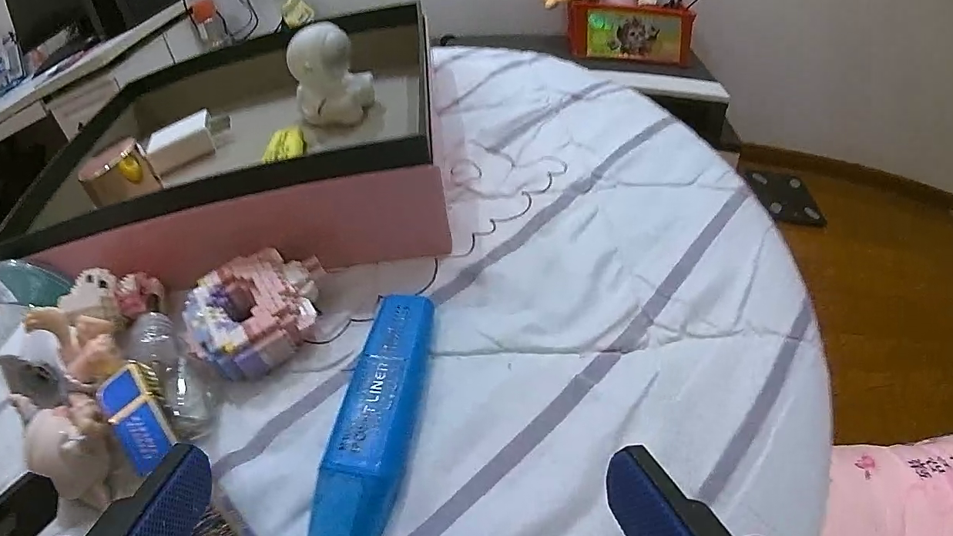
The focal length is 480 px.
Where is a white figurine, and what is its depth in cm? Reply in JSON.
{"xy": [325, 77], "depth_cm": 27.0}
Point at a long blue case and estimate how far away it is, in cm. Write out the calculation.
Location: (377, 427)
Opposite edges: (334, 421), (411, 443)
Span in pixels = √((411 − 334)² + (443 − 421)²) = 80 px
Actual span ≈ 2.6 cm
Depth = focal length × actual span / span in pixels = 480 × 2.6 / 80 = 15.6 cm
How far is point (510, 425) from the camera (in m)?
0.151
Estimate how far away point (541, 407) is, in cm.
15.2
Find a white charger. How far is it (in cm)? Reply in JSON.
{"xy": [186, 137], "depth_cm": 29.8}
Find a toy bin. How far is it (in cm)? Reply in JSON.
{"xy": [632, 25], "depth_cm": 91.6}
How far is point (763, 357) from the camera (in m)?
0.143
